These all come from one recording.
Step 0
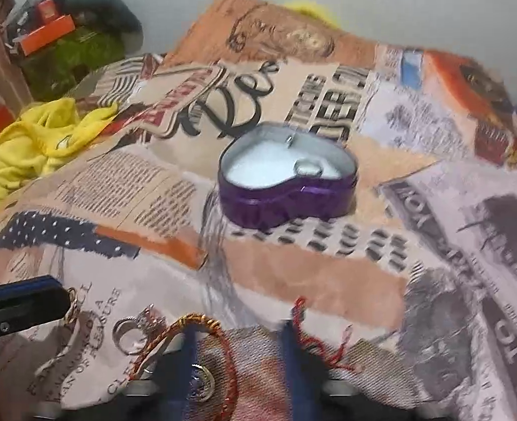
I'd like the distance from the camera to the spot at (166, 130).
approx. 29.6cm
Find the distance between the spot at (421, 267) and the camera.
approx. 16.9cm
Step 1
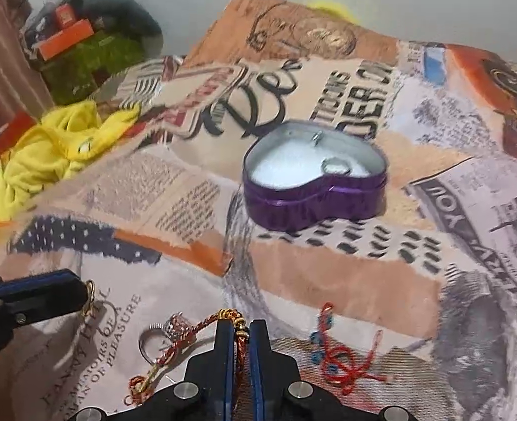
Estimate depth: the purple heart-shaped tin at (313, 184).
approx. 18.6cm
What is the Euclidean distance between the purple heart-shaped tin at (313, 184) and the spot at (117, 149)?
approx. 28.8cm
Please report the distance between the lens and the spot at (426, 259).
approx. 16.0cm
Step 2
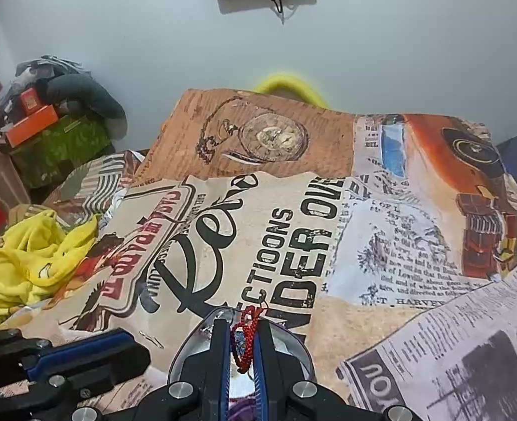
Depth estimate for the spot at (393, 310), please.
approx. 23.5cm
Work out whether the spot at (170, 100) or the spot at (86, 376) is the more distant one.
the spot at (170, 100)
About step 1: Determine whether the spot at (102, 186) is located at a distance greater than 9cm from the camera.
yes
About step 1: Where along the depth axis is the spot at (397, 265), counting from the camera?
approx. 16.0cm
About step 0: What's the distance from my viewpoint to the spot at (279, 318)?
approx. 15.8cm
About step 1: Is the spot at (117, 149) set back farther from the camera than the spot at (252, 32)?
no
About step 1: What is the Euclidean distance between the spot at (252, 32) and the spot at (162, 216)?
approx. 54.2cm
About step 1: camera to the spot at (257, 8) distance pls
approx. 58.9cm
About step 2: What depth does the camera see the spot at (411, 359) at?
approx. 19.4cm
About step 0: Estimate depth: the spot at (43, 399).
approx. 11.4cm
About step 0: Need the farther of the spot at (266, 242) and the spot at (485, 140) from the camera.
the spot at (485, 140)
